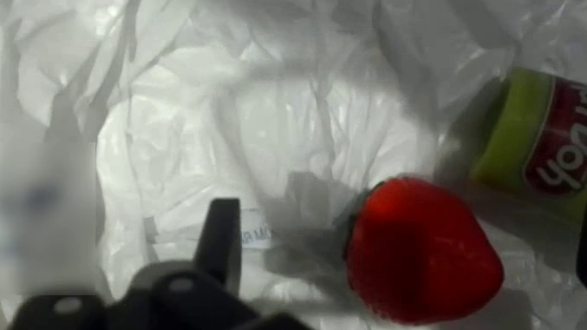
The strawberry is approximately 4.4 cm in width.
Measured from the camera, the strawberry is 18.3 cm away.
